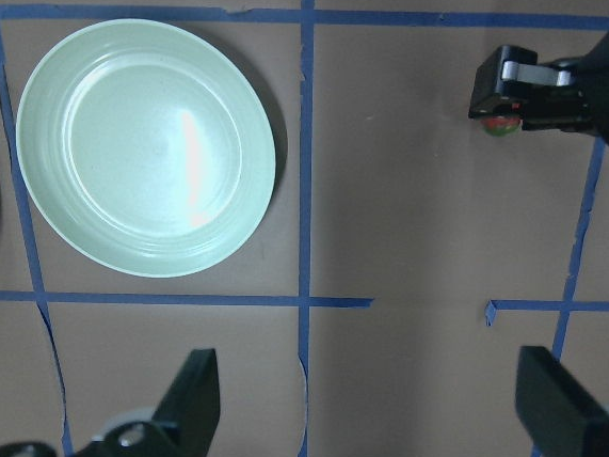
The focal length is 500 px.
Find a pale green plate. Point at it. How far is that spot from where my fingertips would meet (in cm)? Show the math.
Where the fingertips would meet: pixel (366, 360), depth ≈ 15.9 cm
Pale green plate: pixel (145, 144), depth ≈ 40.0 cm
Ahead = object depth - fingertip depth = 40.0 - 15.9 = 24.1 cm
Right of the fingertips ≈ -16.0 cm
Down from the fingertips ≈ -11.4 cm
Straight-line distance = sqrt(ahead^2 + right^2 + down^2) = sqrt(24.1^2 + (-16.0)^2 + (-11.4)^2) = 31.1 cm
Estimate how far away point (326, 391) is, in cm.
48.6
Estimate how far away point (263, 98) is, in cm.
39.4
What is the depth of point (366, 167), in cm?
41.2
